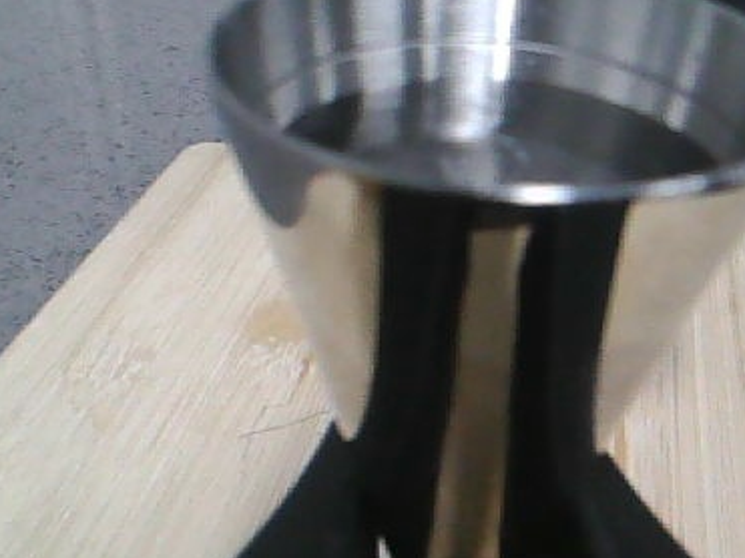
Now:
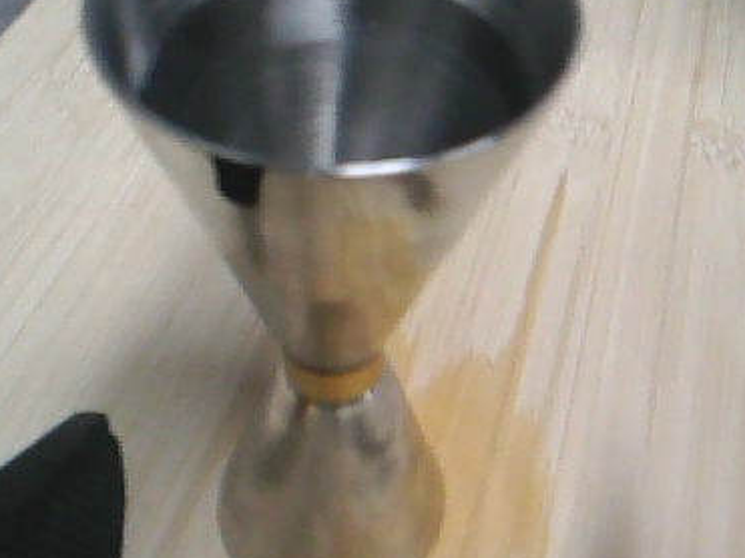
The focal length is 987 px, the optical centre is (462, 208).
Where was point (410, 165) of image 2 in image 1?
moved
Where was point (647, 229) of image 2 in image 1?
[722, 471]
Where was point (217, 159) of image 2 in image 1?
moved
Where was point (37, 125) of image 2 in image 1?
[51, 430]
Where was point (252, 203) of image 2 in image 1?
moved
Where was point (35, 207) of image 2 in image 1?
[51, 521]
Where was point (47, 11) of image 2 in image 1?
[60, 311]
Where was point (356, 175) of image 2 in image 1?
moved
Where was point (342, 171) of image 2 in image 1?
moved
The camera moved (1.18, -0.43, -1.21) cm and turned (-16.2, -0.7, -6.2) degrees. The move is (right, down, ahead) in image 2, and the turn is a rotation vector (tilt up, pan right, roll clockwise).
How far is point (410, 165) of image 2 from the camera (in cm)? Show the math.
Same point in image 1: it moved, so can't triangulate
Estimated depth ~ 8.4 cm
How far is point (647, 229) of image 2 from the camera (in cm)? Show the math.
Same point in image 1: (722, 471)
Lens distortion: small
Corrected for the turn = (722, 471) rotated by (16.2, 0.7, 6.2) degrees = (711, 213)
Disparity in x = 711 - 647 = 64 px
Pixels from centre = 711 - 462 = 249 px
Depth = (focal length * move right - pixels from centre * move ahead) / disparity = (987 * 1.18 - 249 * (-1.21)) / 64 = (1164.66 - (-301.29)) / 64 = 1465.95 / 64 = 22.9 cm
